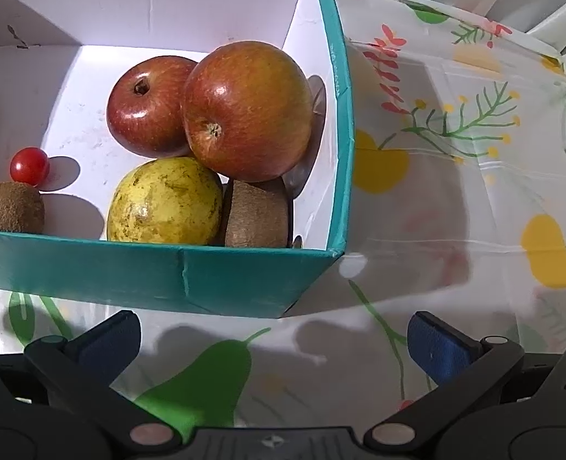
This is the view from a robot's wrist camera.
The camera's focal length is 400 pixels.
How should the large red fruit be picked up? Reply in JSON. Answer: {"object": "large red fruit", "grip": "gentle, around its sides", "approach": "from above", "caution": "avoid bruising it or hitting the box wall"}
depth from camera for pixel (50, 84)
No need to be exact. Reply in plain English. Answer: Its depth is about 26 centimetres.
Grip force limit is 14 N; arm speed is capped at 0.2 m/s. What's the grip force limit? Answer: The grip force limit is 14 N.
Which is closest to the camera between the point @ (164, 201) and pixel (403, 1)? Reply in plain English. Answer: Should be the point @ (164, 201).
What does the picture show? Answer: A gripper's two fingers are in front of a teal-edged open box holding reddish and yellow round fruit, a small red ball-like item and brown cork-like pieces, on a cloth with a colorful plant print.
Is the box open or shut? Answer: Open
